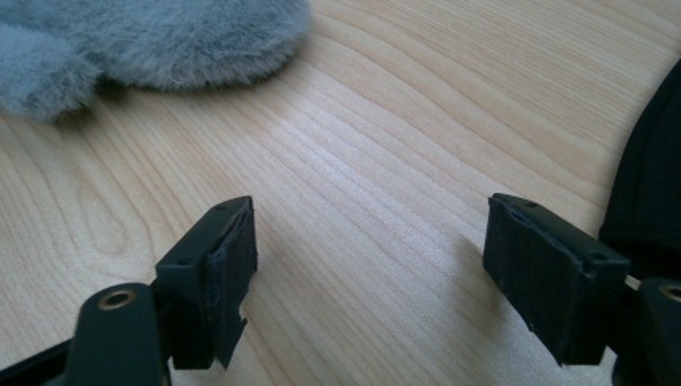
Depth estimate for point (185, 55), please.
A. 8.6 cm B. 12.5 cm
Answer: B. 12.5 cm
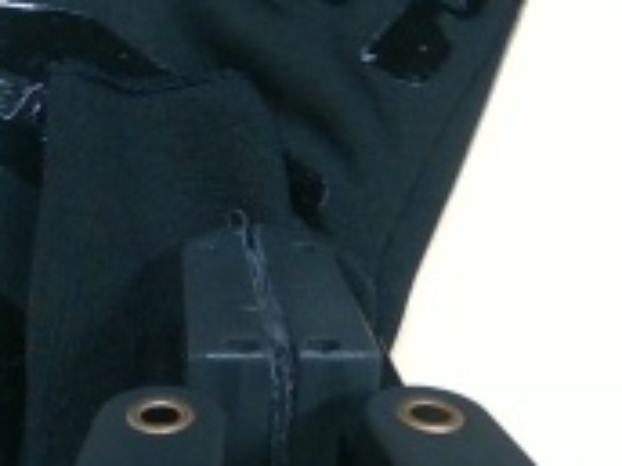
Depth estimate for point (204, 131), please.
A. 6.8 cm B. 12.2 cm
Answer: B. 12.2 cm
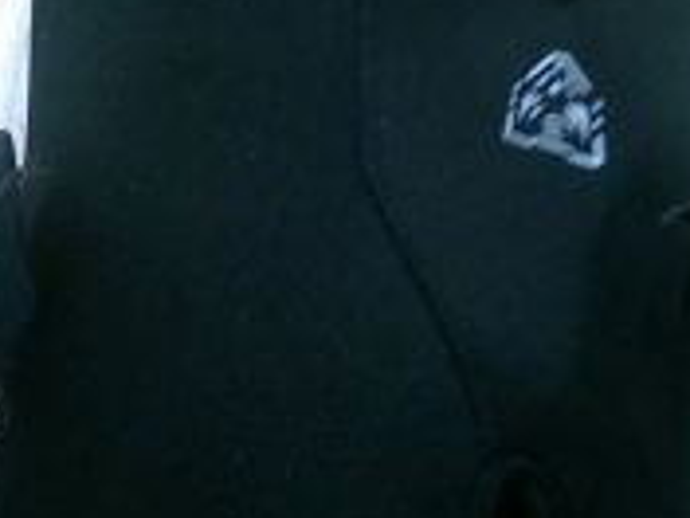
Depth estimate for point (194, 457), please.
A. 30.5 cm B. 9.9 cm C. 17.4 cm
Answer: B. 9.9 cm
